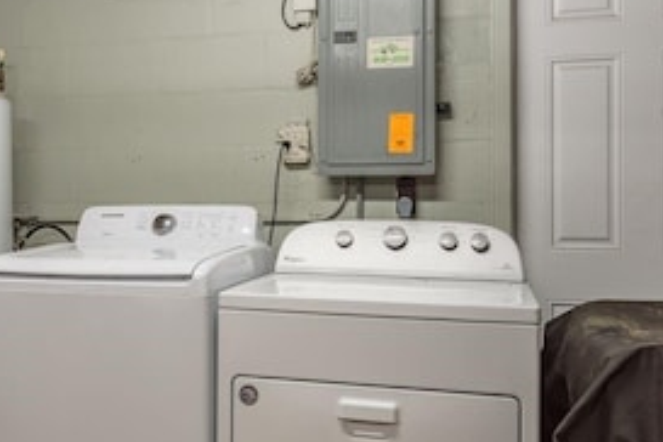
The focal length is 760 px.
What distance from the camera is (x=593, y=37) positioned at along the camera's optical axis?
8.62ft

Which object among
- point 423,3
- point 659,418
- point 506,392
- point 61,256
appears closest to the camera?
point 659,418

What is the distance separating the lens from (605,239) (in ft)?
8.62

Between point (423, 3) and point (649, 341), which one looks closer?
point (649, 341)

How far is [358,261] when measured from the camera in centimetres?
229

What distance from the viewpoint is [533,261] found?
2678mm

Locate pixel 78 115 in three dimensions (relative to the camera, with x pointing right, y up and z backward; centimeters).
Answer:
(-99, 41, -287)

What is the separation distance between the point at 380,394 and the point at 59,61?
192 cm

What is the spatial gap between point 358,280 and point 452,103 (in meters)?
0.79

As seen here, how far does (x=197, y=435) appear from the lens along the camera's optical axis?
6.00ft

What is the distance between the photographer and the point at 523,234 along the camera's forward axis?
2679 millimetres

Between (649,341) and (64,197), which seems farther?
(64,197)

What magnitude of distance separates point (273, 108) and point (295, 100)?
8cm

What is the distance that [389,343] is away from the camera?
176 centimetres

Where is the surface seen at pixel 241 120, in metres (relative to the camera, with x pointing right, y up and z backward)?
(-0.34, 0.37, -2.76)

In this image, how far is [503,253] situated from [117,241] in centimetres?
123

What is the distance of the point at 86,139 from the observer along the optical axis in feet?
9.41

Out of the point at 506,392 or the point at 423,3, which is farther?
the point at 423,3

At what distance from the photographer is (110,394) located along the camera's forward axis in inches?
73.0

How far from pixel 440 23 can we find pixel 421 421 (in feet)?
4.69

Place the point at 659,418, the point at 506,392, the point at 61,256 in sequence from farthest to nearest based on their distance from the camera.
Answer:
the point at 61,256
the point at 506,392
the point at 659,418

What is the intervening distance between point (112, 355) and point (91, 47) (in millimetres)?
1482

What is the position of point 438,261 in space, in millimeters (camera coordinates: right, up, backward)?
(296, -113, -2246)
